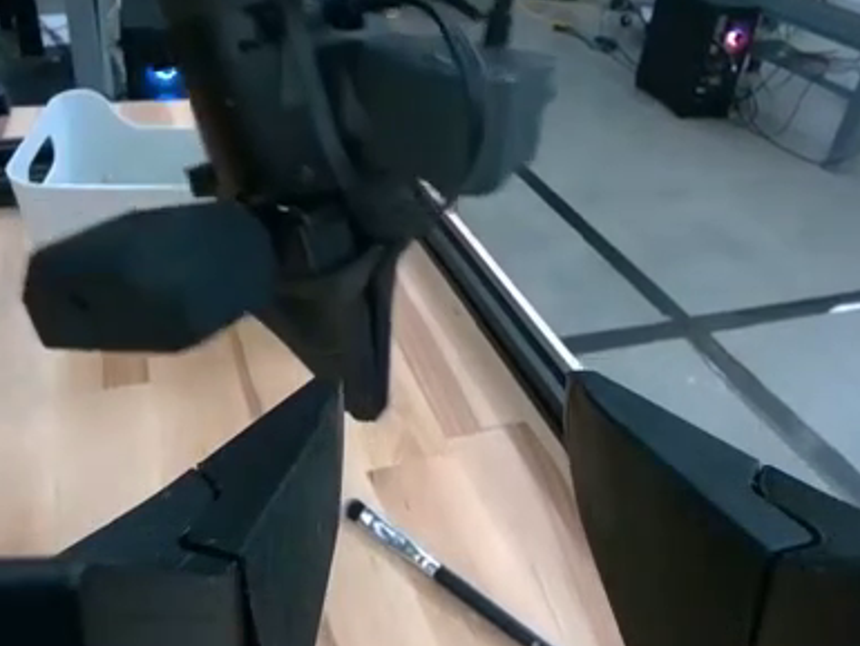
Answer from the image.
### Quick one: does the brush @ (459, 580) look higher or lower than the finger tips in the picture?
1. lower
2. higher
1

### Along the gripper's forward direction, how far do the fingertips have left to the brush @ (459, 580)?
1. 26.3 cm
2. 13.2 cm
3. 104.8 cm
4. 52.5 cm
2

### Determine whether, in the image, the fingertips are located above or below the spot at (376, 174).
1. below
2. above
1

